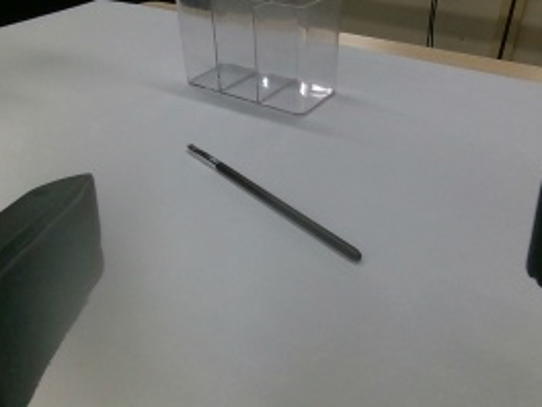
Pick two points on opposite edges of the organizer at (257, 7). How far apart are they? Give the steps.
Physical size ≈ 13.1 cm
Edge pixels: (182, 31), (337, 40)
Size in the image = √((337 − 182)² + (40 − 31)²) = 155 px
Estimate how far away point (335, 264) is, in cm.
21.9
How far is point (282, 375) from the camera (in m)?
0.172
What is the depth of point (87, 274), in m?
0.083
